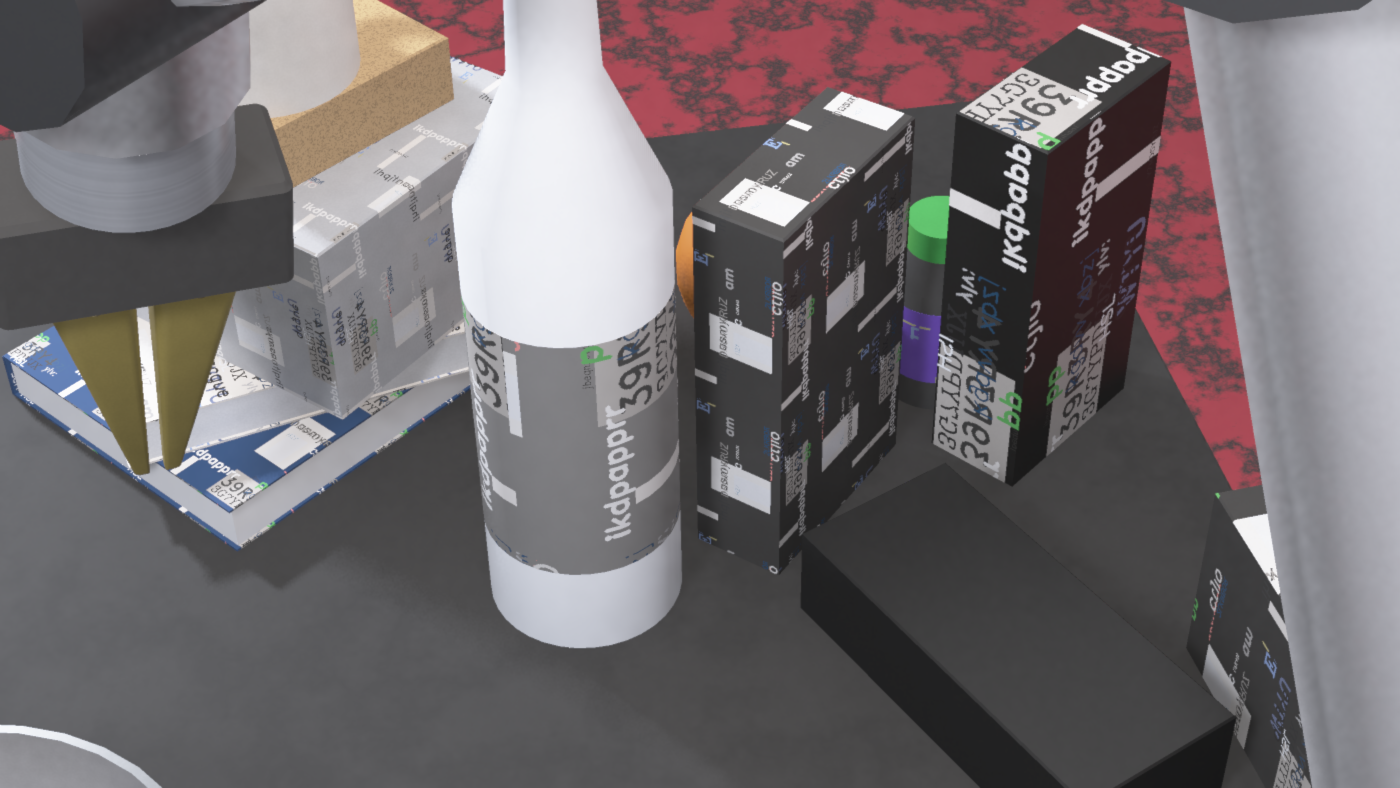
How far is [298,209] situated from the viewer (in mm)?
871

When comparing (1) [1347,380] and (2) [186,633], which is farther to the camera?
(2) [186,633]

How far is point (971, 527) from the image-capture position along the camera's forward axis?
855 millimetres

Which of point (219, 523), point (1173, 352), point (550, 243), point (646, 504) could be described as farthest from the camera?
point (1173, 352)

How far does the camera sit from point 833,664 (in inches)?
33.83

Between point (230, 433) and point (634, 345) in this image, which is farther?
point (230, 433)

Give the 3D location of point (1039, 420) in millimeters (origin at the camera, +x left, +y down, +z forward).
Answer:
(-139, 11, 924)

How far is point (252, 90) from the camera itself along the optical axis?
0.856 metres

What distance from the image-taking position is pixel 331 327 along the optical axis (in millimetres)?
873

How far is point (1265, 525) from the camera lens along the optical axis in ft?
2.610

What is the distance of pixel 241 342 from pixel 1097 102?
0.354 m

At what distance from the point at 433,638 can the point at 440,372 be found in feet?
0.437

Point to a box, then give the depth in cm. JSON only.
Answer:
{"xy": [1045, 249], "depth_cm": 85.7}

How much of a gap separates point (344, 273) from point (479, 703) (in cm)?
17.3

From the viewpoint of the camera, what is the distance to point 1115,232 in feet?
2.952

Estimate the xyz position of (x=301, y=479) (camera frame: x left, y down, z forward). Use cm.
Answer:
(16.4, 3.5, 92.4)

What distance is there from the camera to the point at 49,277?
0.703m

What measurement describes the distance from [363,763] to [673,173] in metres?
0.389
